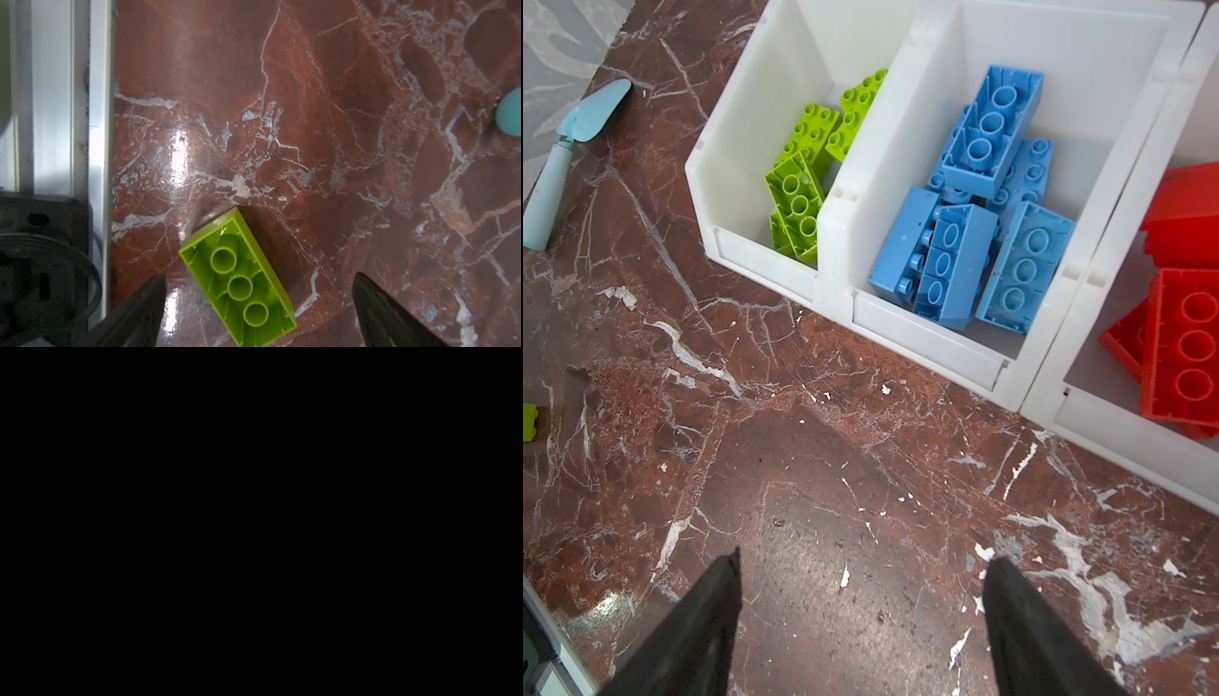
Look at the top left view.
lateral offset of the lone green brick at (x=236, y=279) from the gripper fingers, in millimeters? Left 10 mm.
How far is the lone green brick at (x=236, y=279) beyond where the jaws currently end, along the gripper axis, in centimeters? 0.6 cm.
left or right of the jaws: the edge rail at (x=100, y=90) Left.
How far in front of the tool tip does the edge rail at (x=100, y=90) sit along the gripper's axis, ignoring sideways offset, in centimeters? 5.4 cm.
